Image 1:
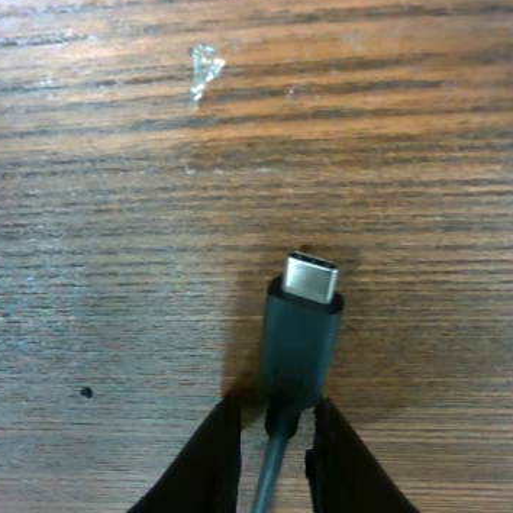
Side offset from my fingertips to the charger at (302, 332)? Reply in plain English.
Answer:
Best guess: 0.4cm right.
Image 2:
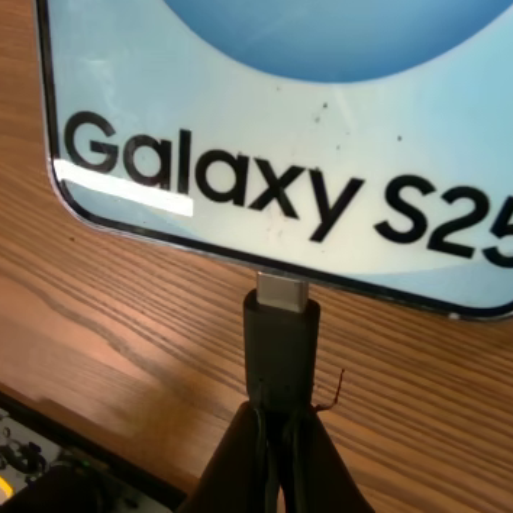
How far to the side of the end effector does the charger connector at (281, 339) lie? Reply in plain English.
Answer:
It's 0.1cm right.
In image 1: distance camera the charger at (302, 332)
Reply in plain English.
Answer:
Approximately 8.0cm.
